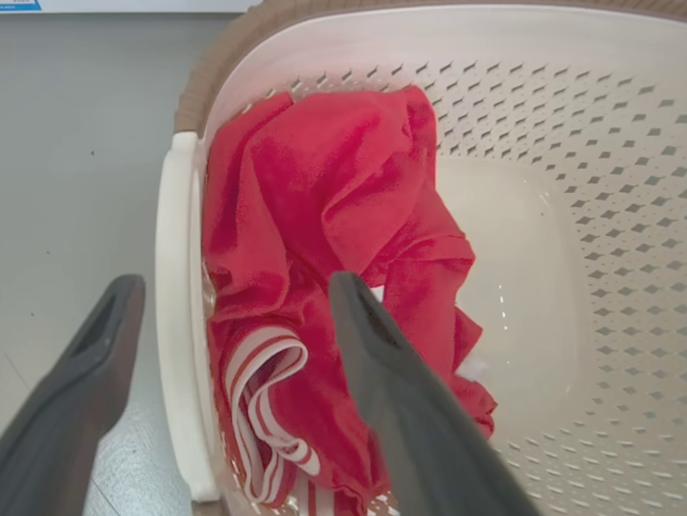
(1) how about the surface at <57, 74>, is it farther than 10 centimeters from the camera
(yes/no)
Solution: Yes
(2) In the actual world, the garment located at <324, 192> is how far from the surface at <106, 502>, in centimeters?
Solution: 21.8 centimeters
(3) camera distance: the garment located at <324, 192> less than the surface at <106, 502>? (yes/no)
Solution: Yes
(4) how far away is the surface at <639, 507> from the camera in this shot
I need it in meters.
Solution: 0.251 meters
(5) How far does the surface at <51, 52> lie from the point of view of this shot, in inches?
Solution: 10.7 inches
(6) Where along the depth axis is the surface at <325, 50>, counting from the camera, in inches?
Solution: 7.6 inches
